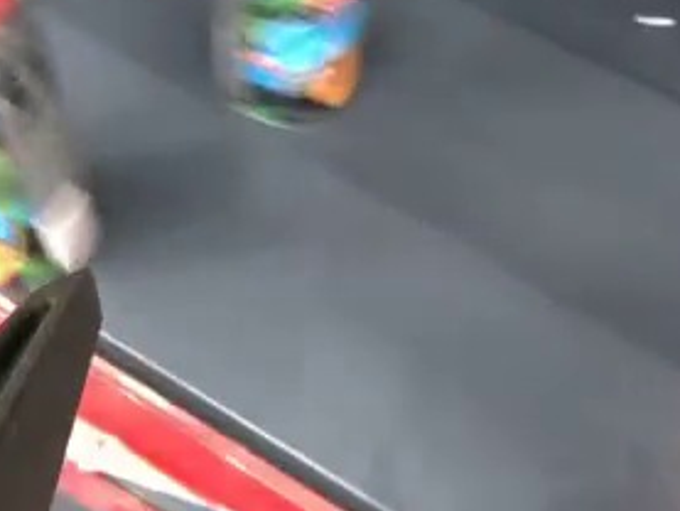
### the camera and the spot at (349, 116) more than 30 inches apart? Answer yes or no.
no

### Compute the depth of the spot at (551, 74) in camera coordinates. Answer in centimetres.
about 45.5 centimetres

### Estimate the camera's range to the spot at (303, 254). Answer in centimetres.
about 37.4 centimetres

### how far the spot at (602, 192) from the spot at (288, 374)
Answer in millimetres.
about 195 millimetres

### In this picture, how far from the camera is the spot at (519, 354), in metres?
about 0.361 metres

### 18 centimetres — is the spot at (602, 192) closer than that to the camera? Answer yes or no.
no

